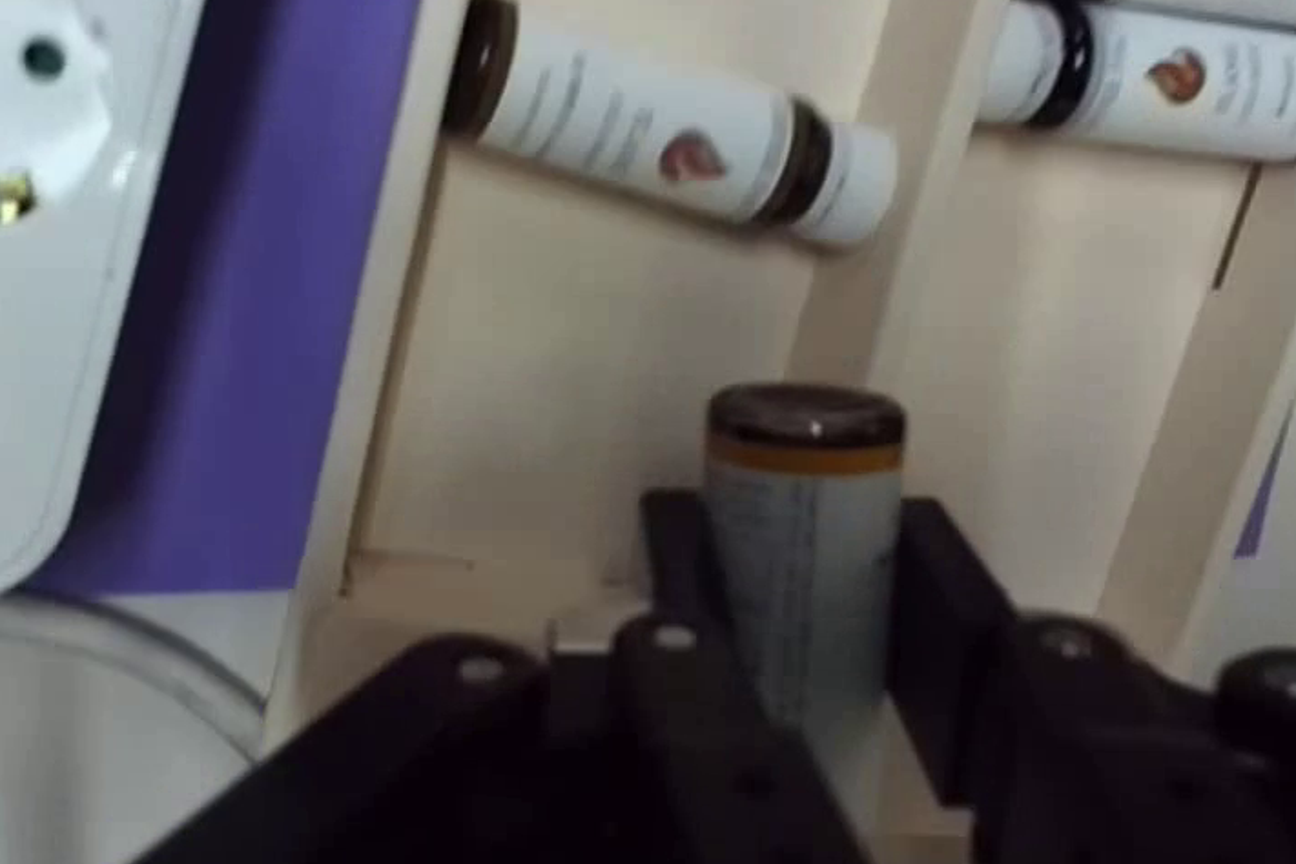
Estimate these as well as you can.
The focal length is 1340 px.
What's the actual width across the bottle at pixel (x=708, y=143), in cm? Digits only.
2.1
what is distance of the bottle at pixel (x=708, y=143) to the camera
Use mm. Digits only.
218
